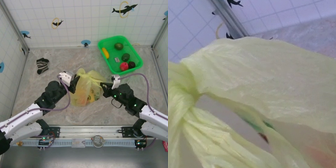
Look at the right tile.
Of the spot at (319, 42) and the spot at (229, 31), the camera is farther from the spot at (229, 31).
The spot at (221, 151) has a depth from the camera of 113 mm.
The distance between the lens and the spot at (201, 6) is 851 mm.
Of the spot at (291, 6) and the spot at (253, 20), the camera is closer to the spot at (291, 6).
The estimated distance from the spot at (253, 20) to the spot at (221, 151) is 796 mm.
